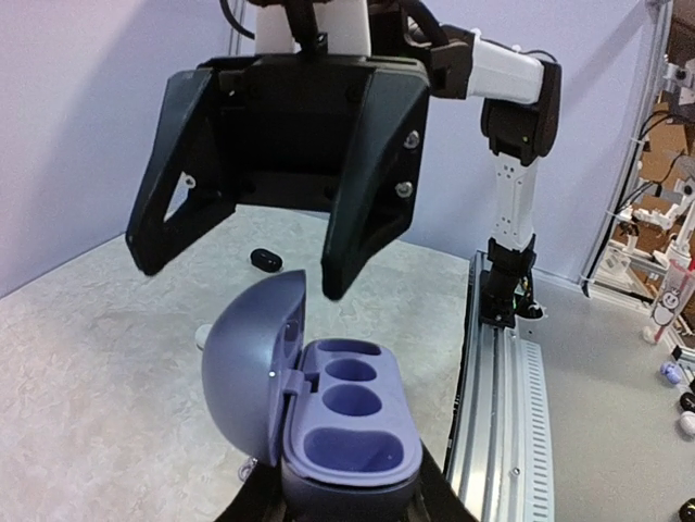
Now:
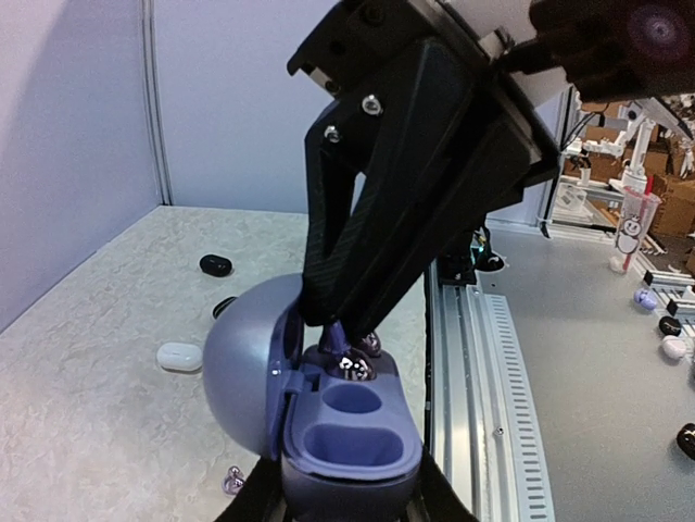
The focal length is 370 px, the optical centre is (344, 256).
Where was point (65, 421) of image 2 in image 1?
[88, 376]
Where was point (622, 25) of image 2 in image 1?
moved
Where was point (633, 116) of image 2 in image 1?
[688, 192]
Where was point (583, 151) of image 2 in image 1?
[634, 219]
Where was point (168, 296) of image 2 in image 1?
[214, 280]
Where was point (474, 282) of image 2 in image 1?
[512, 325]
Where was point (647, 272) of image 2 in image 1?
[677, 347]
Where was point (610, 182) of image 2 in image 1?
[654, 253]
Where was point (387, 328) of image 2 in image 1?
[424, 353]
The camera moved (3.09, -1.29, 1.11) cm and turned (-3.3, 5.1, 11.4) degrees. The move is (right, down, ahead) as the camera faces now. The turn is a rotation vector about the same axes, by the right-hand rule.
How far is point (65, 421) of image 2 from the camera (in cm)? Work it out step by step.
Match in image 1: (88, 376)
Lens distortion: too large to triangulate
Depth by eye ≈ 33.7 cm
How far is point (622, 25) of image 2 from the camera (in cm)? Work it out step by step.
Match in image 1: it moved, so can't triangulate
Depth by eye ≈ 5.6 cm
